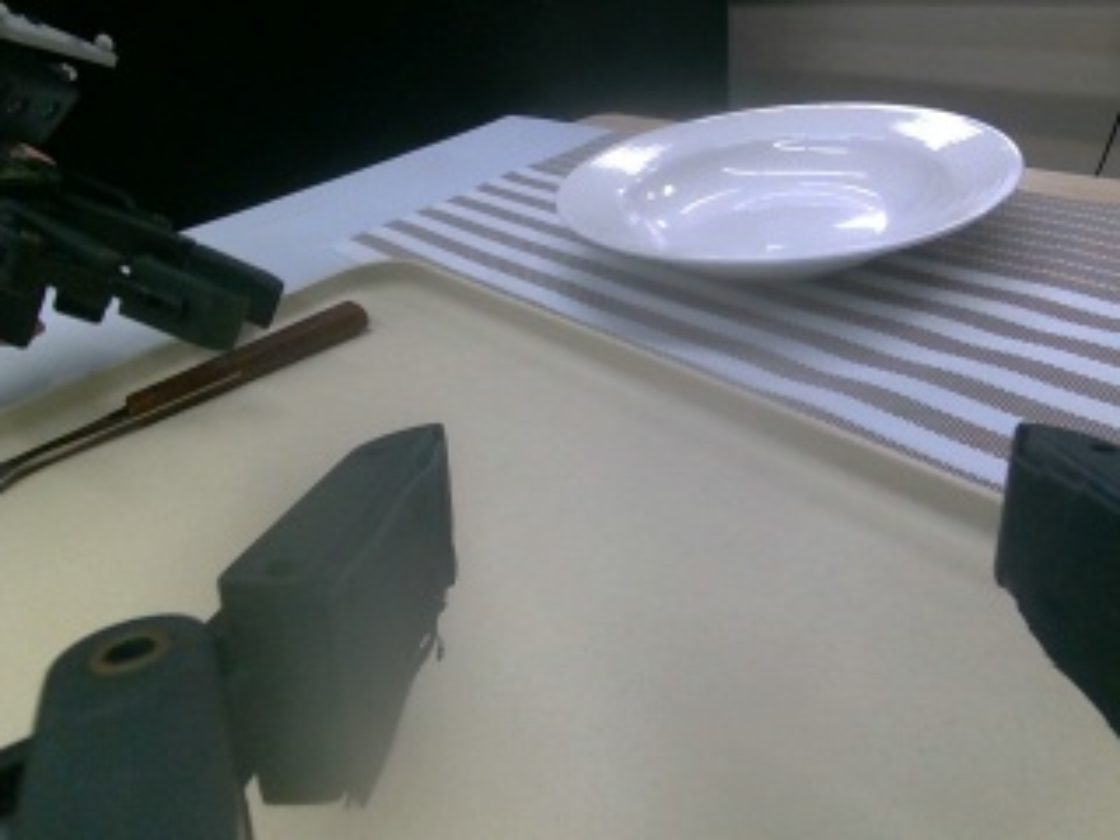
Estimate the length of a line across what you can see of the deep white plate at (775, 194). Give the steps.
Actual size ≈ 20.0 cm
Edge pixels: (561, 192), (1013, 192)
Size in the image = 1013 − 561 = 452 px
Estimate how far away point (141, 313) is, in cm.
27.3
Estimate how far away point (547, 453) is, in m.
0.249
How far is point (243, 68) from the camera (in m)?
0.754
